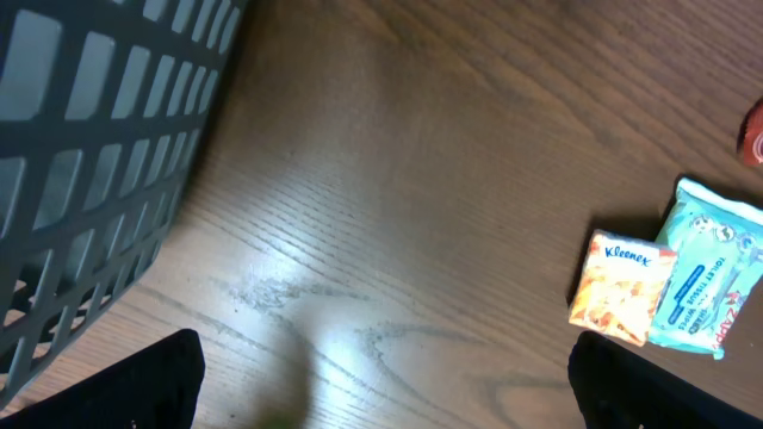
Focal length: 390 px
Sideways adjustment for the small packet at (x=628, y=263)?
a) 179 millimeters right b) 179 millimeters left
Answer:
a
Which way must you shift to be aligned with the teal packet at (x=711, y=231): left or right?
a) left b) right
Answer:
b
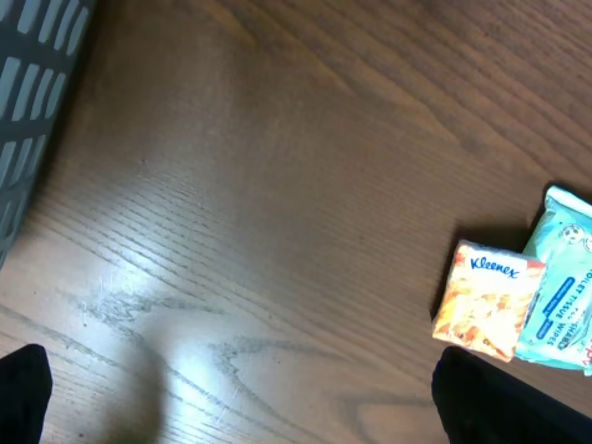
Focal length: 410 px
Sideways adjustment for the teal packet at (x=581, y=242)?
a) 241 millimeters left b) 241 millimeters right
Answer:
b
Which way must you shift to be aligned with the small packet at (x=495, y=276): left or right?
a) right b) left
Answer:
a
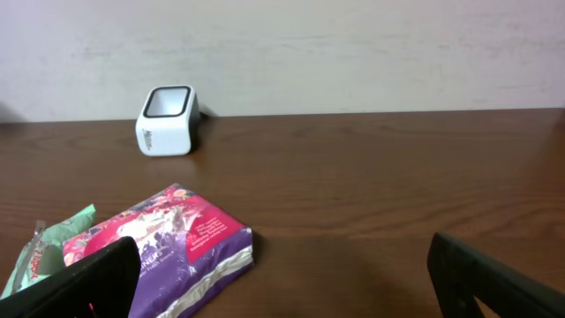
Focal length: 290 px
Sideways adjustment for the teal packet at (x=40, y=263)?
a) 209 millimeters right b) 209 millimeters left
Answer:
b
